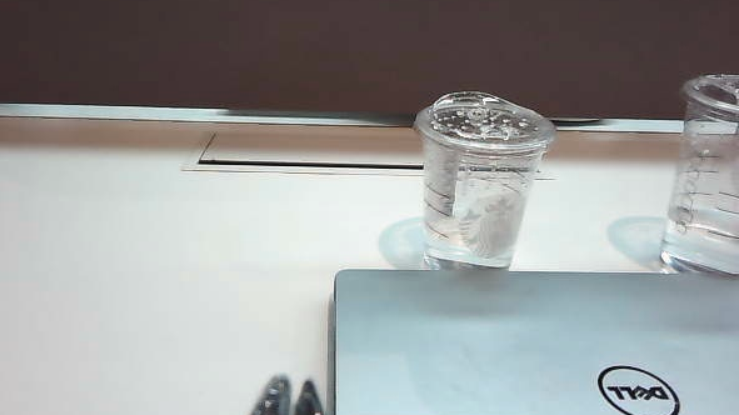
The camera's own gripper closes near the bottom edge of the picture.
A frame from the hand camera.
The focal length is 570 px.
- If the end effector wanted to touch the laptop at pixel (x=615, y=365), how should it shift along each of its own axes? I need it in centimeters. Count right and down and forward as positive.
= (15.9, 17.4, 16.8)
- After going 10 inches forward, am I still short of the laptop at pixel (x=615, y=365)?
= No
